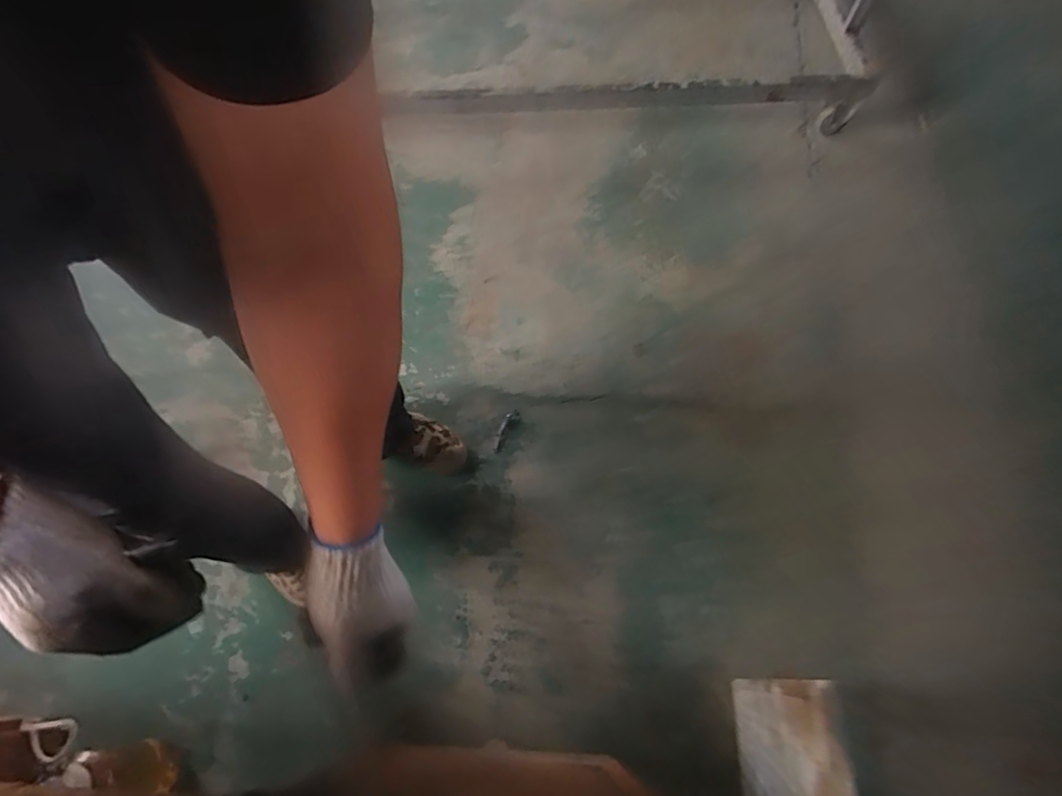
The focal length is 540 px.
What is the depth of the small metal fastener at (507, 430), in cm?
112.8
